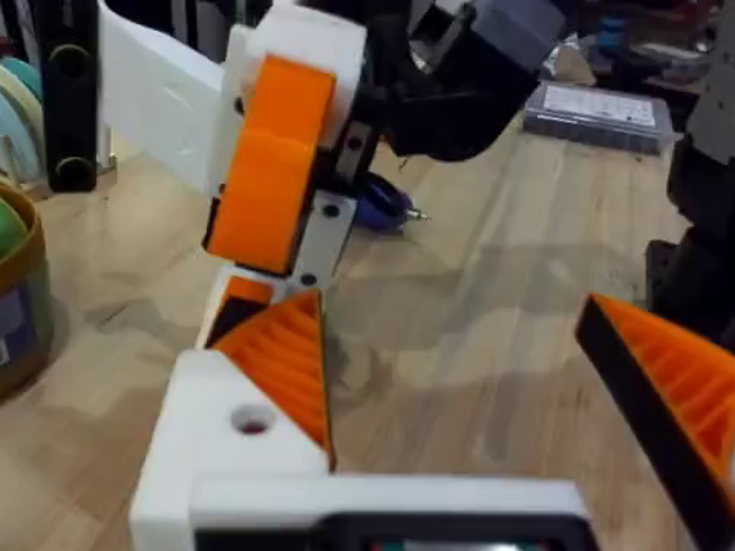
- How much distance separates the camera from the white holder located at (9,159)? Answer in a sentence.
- From the lens, the white holder located at (9,159) is about 51.7 centimetres away.
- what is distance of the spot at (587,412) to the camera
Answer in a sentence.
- From where the picture was taken, the spot at (587,412) is about 39.2 centimetres away.
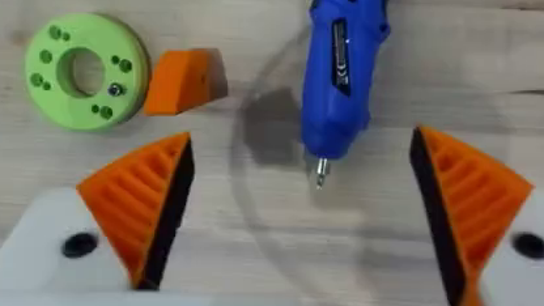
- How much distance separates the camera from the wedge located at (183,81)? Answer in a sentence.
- From the lens, the wedge located at (183,81) is about 29.9 centimetres away.
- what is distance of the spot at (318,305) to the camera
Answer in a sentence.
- From where the picture was taken, the spot at (318,305) is about 39.4 centimetres away.
